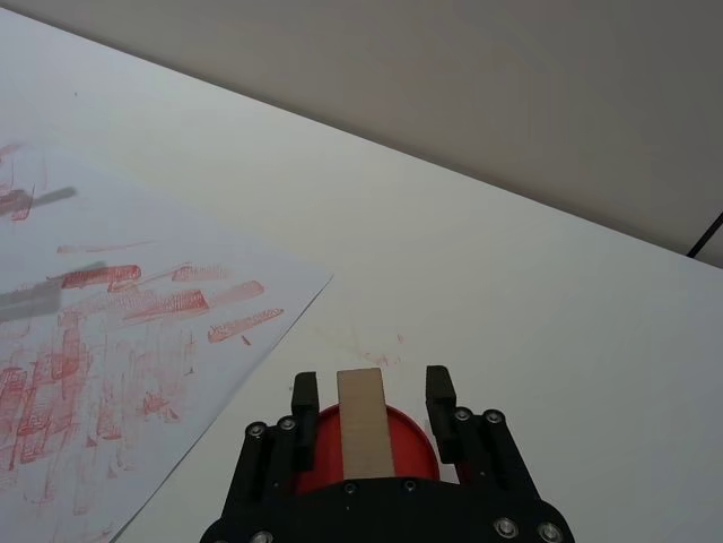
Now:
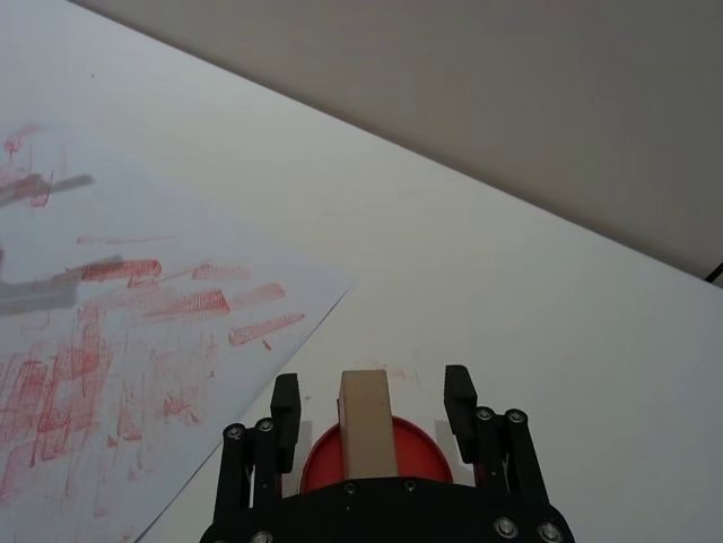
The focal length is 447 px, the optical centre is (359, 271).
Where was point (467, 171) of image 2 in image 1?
[445, 163]
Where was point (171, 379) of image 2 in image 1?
[150, 378]
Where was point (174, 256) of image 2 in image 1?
[154, 260]
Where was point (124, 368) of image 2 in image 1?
[104, 369]
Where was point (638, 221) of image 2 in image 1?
[617, 199]
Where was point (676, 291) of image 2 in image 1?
[658, 266]
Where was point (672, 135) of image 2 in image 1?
[640, 110]
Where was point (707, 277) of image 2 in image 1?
[690, 252]
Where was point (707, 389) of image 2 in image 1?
[693, 361]
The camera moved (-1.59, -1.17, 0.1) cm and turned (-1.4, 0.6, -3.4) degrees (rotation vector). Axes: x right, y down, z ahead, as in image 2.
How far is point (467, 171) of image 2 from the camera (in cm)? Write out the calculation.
Match in image 1: (445, 163)
Lens distortion: small
Without the rotation = (445, 163) rotated by (1.4, -0.6, 3.4) degrees = (447, 157)
Shift in x = 447 − 467 = -20 px
Pixels from centre = 447 − 359 = 88 px
Depth = (focal length × move right − pixels from centre × move ahead) ÷ shift = (447 × (-1.59) − 88 × 0.1) ÷ (-20) = (-710.73 − 8.8) ÷ (-20) = -719.53 ÷ (-20) = 36.0 cm
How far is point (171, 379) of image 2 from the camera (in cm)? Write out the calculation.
Match in image 1: (150, 378)
Lens distortion: small
Without the rotation = (150, 378) rotated by (1.4, -0.6, 3.4) degrees = (140, 354)
Shift in x = 140 − 171 = -31 px
Pixels from centre = 140 − 359 = -219 px
Depth = (focal length × move right − pixels from centre × move ahead) ÷ shift = (447 × (-1.59) − (-219) × 0.1) ÷ (-31) = (-710.73 − (-21.9)) ÷ (-31) = -688.83 ÷ (-31) = 22.2 cm
